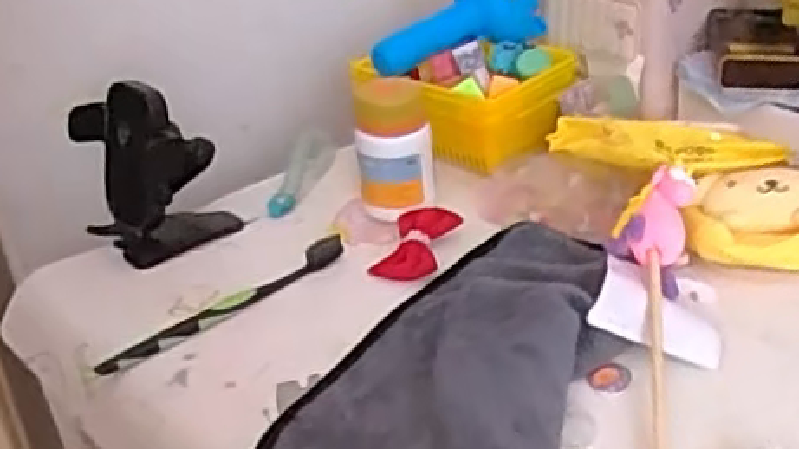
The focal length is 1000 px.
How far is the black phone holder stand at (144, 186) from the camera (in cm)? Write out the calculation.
Edges: (113, 84), (177, 257)
Real span parallel to the image plane ≈ 12.6 cm
Span in the image = √((177 − 113)² + (257 − 84)²) = 184 px
Depth = focal length × real span / span in the image = 1000 × 12.6 / 184 = 68.5 cm
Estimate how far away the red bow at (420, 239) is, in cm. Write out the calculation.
Edges: (439, 206), (396, 282)
Real span parallel to the image plane ≈ 5.7 cm
Span in the image = √((439 − 396)² + (282 − 206)²) = 87 px
Depth = focal length × real span / span in the image = 1000 × 5.7 / 87 = 65.5 cm
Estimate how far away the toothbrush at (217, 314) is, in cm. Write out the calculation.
Edges: (98, 376), (342, 240)
Real span parallel to the image plane ≈ 17.1 cm
Span in the image = √((342 − 98)² + (376 − 240)²) = 279 px
Depth = focal length × real span / span in the image = 1000 × 17.1 / 279 = 61.3 cm
